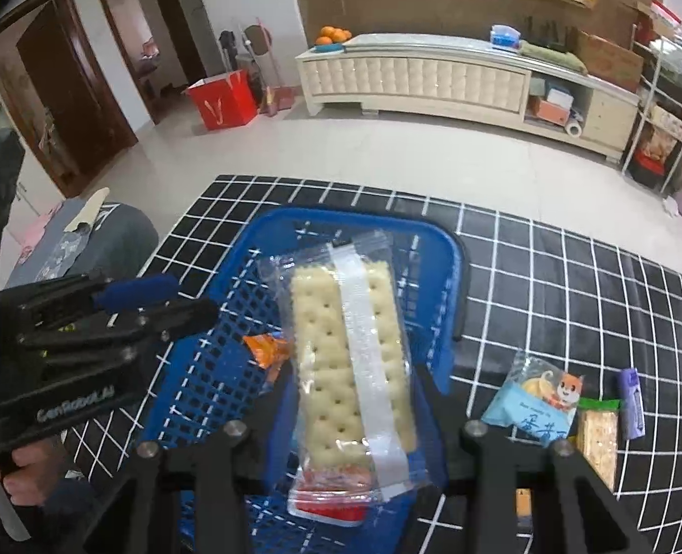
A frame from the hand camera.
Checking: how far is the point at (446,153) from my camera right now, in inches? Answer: Approximately 46.5 in.
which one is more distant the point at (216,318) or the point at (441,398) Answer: The point at (216,318).
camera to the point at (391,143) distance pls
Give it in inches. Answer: Approximately 50.2 in.
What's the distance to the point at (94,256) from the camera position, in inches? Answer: Approximately 21.8 in.
